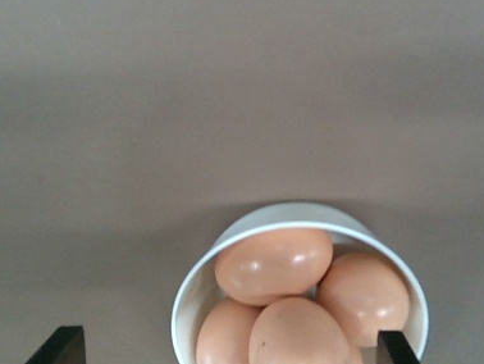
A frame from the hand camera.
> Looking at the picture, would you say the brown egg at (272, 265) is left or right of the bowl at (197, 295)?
Right.
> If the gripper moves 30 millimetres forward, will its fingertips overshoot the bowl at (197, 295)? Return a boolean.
False
